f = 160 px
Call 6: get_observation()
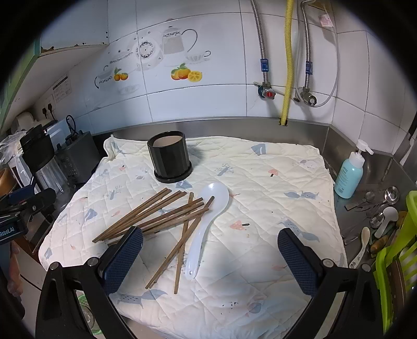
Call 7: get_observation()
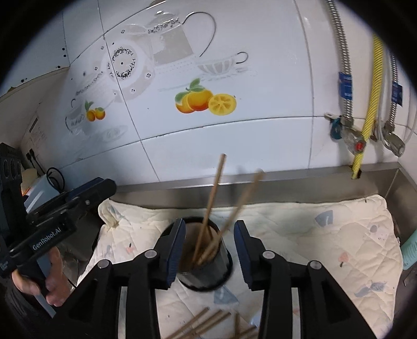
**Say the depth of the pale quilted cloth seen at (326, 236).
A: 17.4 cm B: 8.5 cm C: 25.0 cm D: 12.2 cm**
C

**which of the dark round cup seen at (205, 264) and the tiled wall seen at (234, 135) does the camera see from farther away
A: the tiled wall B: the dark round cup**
A

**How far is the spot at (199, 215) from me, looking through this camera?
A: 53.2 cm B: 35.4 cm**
B

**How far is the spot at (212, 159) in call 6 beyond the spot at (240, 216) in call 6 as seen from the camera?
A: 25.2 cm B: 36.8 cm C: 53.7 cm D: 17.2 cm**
D

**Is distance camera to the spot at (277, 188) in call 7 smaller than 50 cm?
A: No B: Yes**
B

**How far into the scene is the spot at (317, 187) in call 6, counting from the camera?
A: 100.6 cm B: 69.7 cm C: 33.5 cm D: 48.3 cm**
C

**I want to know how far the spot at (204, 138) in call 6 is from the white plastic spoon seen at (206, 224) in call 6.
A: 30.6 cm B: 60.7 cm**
A

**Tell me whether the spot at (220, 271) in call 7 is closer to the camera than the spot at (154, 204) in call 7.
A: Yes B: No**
A

